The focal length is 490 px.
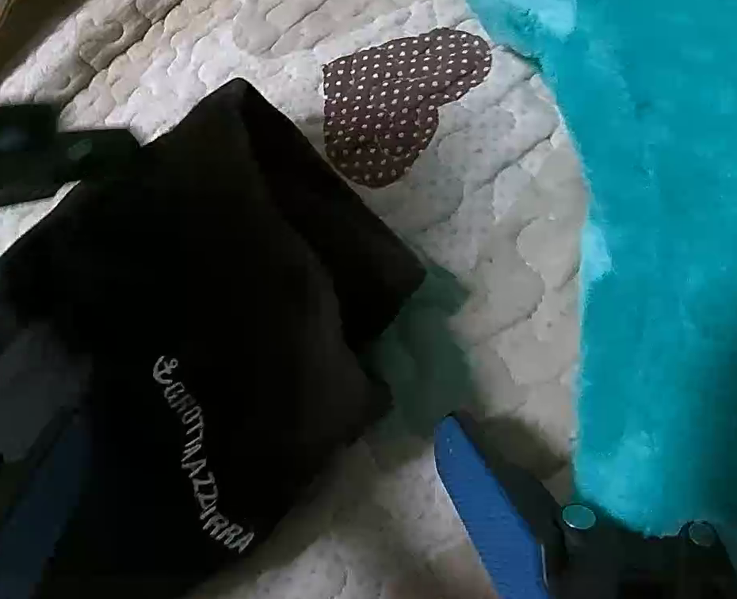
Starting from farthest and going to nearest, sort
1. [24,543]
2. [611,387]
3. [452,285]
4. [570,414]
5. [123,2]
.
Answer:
[123,2] > [452,285] > [570,414] > [611,387] > [24,543]

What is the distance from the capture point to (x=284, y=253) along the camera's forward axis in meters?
0.142

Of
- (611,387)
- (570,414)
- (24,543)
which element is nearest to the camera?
(24,543)

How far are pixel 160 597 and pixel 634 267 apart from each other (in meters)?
0.167

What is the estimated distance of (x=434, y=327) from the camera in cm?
15.2

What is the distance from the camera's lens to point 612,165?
11.0 cm

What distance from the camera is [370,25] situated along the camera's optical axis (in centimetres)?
19.8

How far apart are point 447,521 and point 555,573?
0.060 meters

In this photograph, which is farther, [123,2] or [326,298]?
[123,2]

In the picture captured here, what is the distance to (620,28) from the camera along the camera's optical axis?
95mm

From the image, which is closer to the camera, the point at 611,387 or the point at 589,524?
the point at 589,524

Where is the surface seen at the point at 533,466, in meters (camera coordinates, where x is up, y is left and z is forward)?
(-0.047, -0.049, 0.127)

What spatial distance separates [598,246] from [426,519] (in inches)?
3.53

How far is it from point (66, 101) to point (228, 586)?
0.991 feet

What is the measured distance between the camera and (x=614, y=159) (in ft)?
0.358

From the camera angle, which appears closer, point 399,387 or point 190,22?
point 399,387

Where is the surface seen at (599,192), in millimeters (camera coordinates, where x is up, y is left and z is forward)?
(27, -63, 118)

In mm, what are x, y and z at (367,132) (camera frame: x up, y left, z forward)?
(65, -1, 182)

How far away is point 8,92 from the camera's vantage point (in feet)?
0.983

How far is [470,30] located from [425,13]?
2.4 cm

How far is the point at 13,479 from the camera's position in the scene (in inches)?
2.89

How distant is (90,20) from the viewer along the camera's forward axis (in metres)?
0.237

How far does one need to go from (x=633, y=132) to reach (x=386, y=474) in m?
0.114
